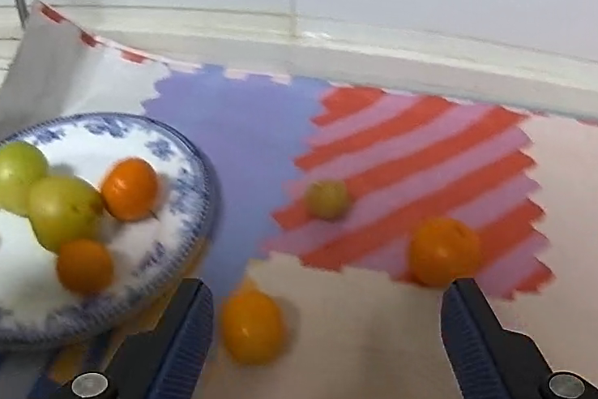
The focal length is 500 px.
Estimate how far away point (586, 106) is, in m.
0.395
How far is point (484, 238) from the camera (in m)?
0.312
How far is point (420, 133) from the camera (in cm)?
39.8
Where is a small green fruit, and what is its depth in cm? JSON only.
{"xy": [326, 198], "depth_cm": 31.2}
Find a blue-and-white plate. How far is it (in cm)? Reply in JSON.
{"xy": [191, 188], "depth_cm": 32.5}
